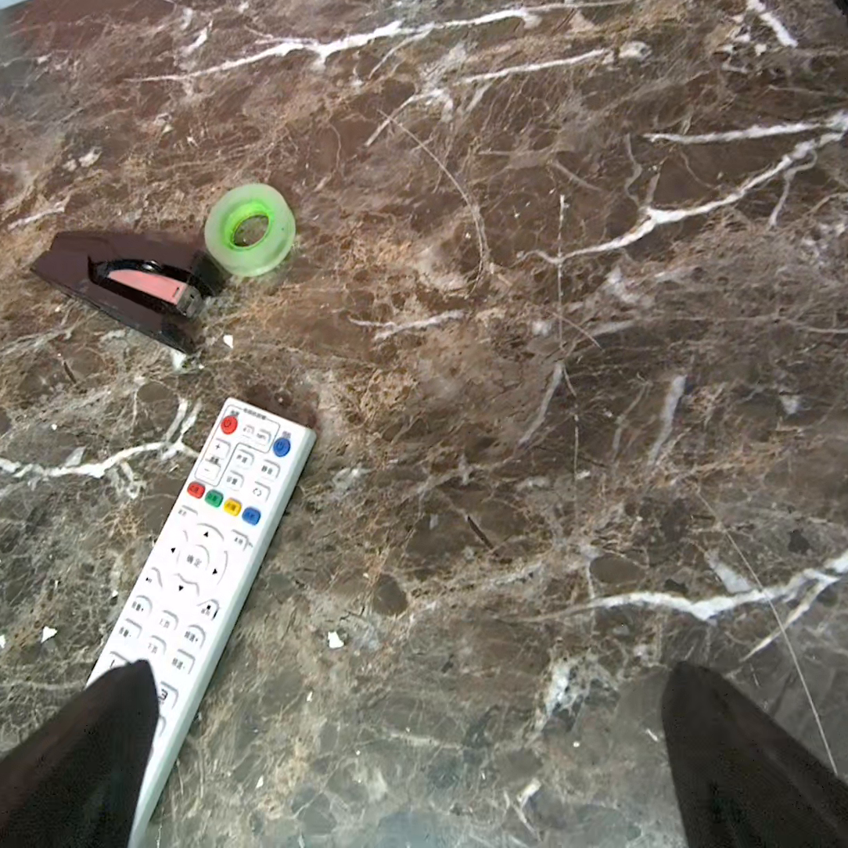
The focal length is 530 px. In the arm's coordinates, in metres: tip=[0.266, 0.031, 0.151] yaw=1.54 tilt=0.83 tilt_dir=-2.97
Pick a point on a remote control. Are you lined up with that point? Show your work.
Remote control: at (200, 569)
Where the gripper would land if it went straight down: (470, 638)
Offset right in the picture ≈ -0.118 m
Offset up in the picture ≈ 0.027 m
Picture right, in the arm's axes = (cos(yaw), sin(yaw)) = (cos(1.54), sin(1.54)) = (0.031, 1.000)
Picture up, in the arm's axes = (-sin(yaw), cos(yaw)) = (-1.000, 0.031)
Move = offset right × picture right + offset up × picture up = -0.118 × (0.031, 1.000) + 0.027 × (-1.000, 0.031) = (-0.031, -0.117) m
Target = tip + move = (0.266, 0.031) + (-0.031, -0.117) = (0.235, -0.086) m
Distance to move = √((-0.031)² + (-0.117)²) = 0.121 m
Lined up (within 0.02 m)? 0.121 ≥ 0.02, so no
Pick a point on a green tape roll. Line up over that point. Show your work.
Green tape roll: at (252, 200)
Where the gripper would land if it went straight down: (470, 638)
Offset right in the picture ≈ -0.114 m
Offset up in the picture ≈ 0.218 m
Picture right, in the arm's axes = (cos(yaw), sin(yaw)) = (cos(1.54), sin(1.54)) = (0.031, 1.000)
Picture up, in the arm's axes = (-sin(yaw), cos(yaw)) = (-1.000, 0.031)
Move = offset right × picture right + offset up × picture up = -0.114 × (0.031, 1.000) + 0.218 × (-1.000, 0.031) = (-0.222, -0.107) m
Target = tip + move = (0.266, 0.031) + (-0.222, -0.107) = (0.044, -0.076) m
Distance to move = √((-0.222)² + (-0.107)²) = 0.246 m
Lined up to begin with (within 0.02 m)? 0.246 ≥ 0.02, so no
